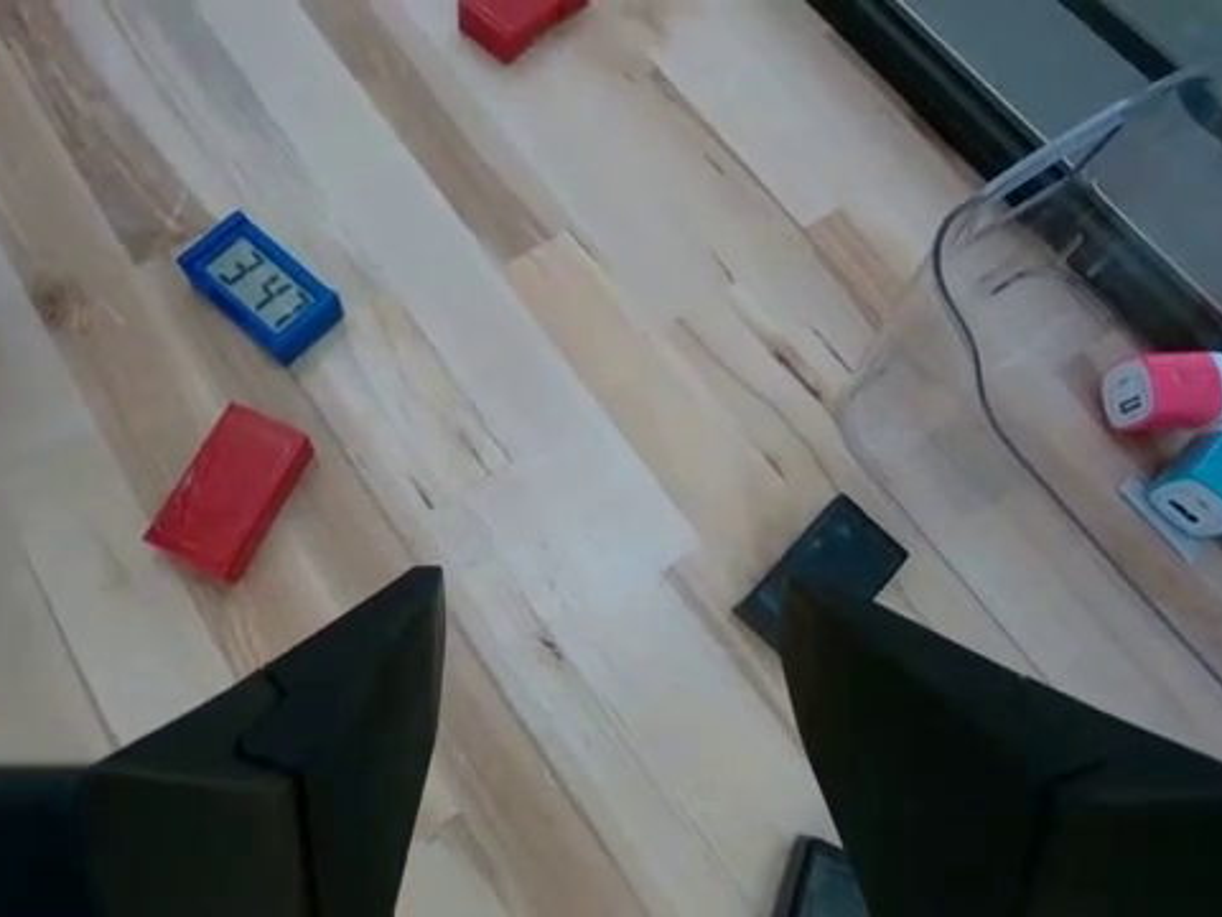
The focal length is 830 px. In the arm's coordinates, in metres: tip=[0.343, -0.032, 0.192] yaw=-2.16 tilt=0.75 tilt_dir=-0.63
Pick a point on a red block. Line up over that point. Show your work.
Red block: at (227, 487)
Spot straight below the gripper: (540, 730)
Gap right in the image ≈ -0.117 m
Gap up in the image ≈ 0.084 m
Image right, in the arm's axes = (cos(yaw), sin(yaw)) = (cos(-2.16), sin(-2.16)) = (-0.556, -0.831)
Image up, in the arm's axes = (-sin(yaw), cos(yaw)) = (0.831, -0.556)
Move = gap right × image right + gap up × image up = -0.117 × (-0.556, -0.831) + 0.084 × (0.831, -0.556) = (0.135, 0.051) m
Goal = tip + move = (0.343, -0.032) + (0.135, 0.051) = (0.478, 0.019) m
Distance to move = √(0.135² + 0.051²) = 0.144 m
Lined up before the move (within 0.02 m)? 0.144 ≥ 0.02, so no
